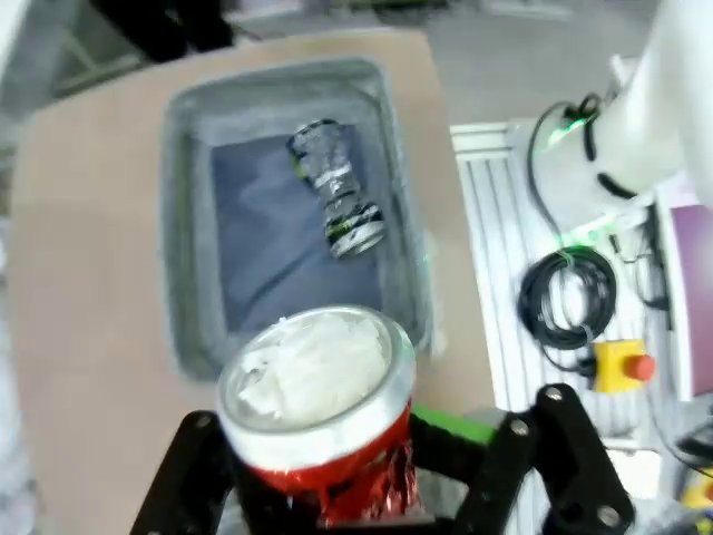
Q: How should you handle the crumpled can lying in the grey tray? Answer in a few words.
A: Grip gently, avoiding sharp edges.
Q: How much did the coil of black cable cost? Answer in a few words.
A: I can't tell from the photo.
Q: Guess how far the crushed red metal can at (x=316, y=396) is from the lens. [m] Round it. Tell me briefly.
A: Approximately 0.09 m.
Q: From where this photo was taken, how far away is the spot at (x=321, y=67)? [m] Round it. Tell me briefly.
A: About 0.36 m from the camera.
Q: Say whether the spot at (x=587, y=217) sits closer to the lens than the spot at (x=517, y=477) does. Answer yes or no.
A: No
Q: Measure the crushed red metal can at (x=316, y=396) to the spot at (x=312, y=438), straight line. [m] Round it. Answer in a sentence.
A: It's about 0.01 m.
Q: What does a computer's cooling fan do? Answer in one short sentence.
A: It moves air to carry heat away from the components.
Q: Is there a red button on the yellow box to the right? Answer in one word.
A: Yes
